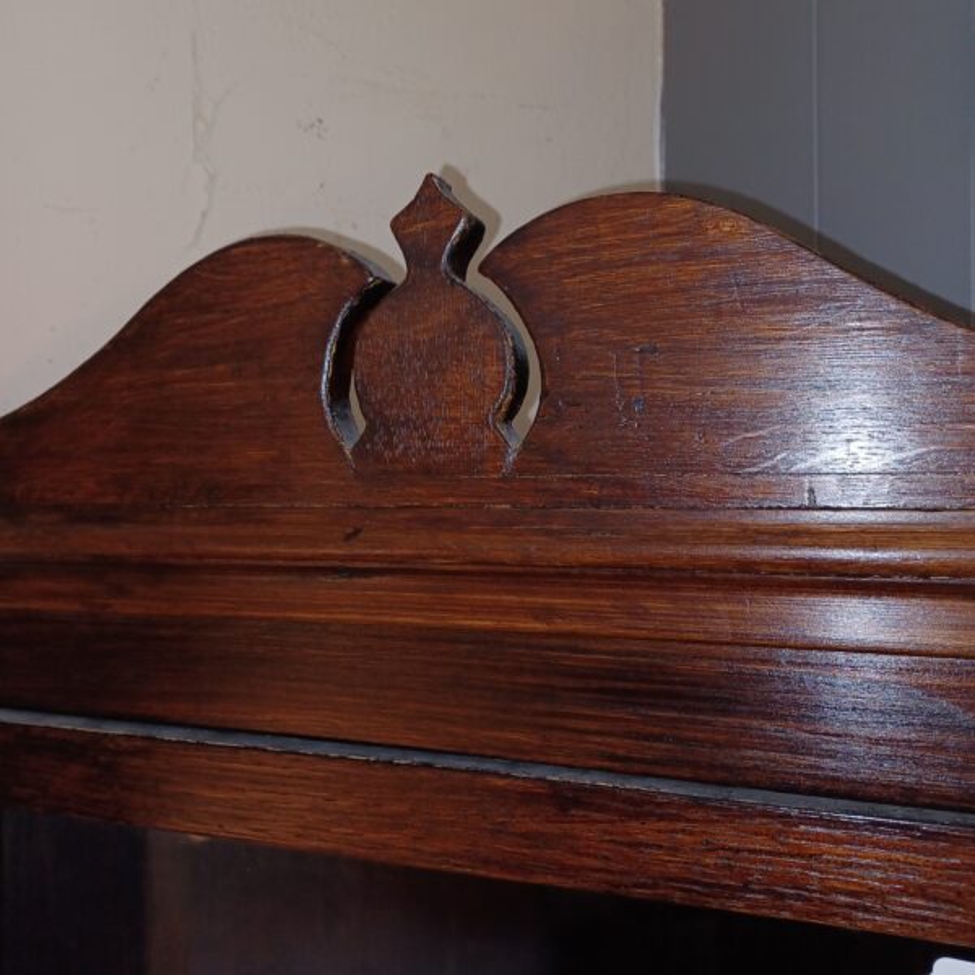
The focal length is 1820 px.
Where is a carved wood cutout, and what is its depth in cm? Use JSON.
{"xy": [426, 355], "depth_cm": 65.2}
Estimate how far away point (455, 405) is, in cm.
65.0
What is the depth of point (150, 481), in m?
0.723
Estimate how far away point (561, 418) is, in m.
0.637
